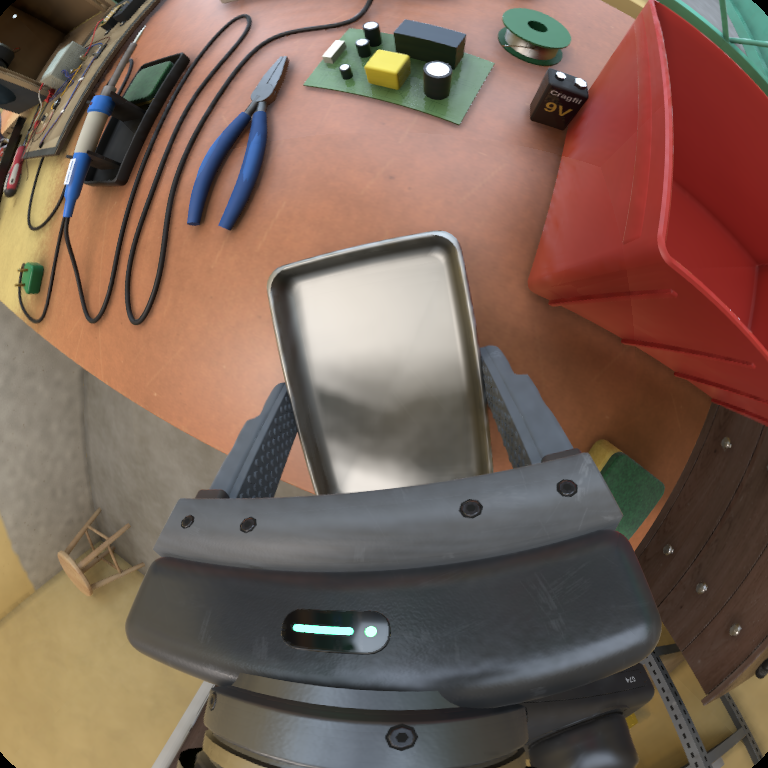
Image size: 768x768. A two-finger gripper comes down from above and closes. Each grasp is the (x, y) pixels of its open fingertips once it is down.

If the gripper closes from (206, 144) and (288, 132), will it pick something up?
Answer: Yes

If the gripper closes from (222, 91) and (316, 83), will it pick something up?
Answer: No

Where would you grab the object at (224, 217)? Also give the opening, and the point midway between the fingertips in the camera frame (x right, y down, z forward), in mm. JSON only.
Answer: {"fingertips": [[206, 144], [289, 154]], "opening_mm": 80, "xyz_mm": [-100, -169, 170]}

